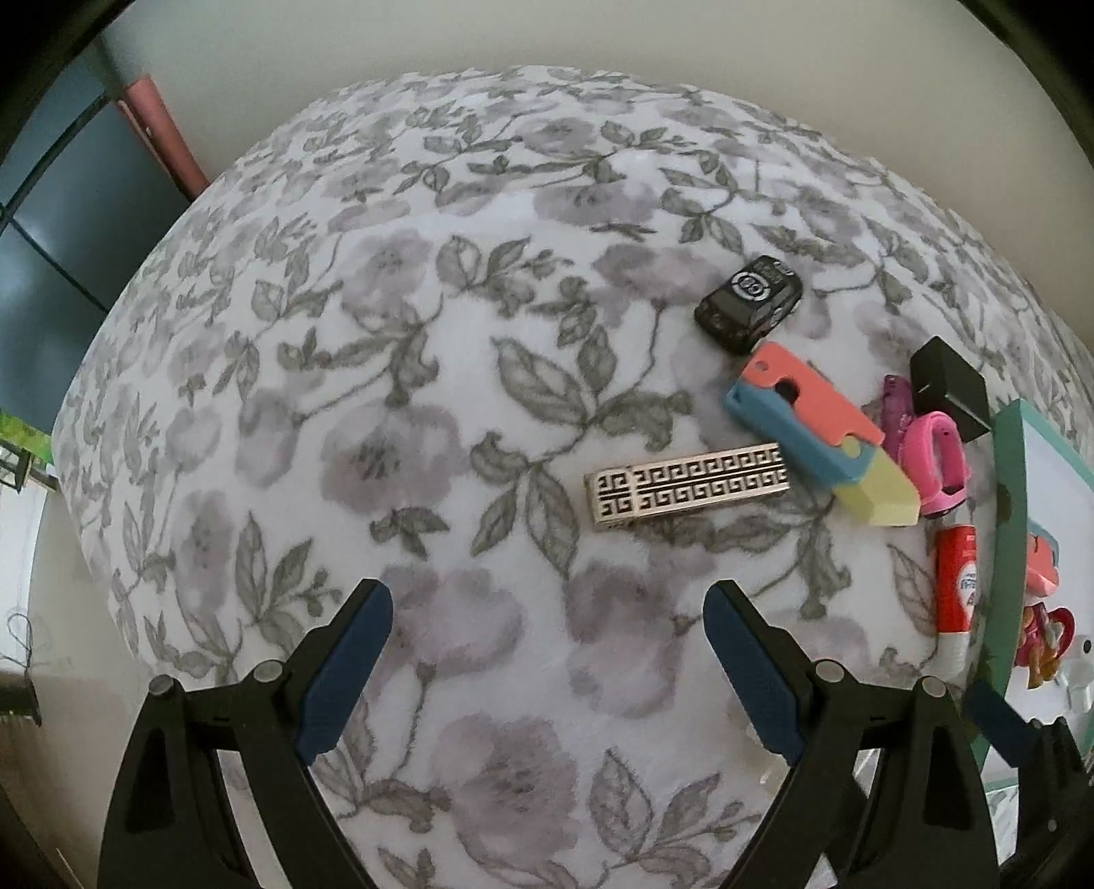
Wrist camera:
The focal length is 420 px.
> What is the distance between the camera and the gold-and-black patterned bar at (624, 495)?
15.1 cm
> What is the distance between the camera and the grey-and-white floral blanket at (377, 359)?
19.8 cm
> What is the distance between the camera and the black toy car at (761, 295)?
16.1 cm
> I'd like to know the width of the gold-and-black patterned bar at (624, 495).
2.0 cm
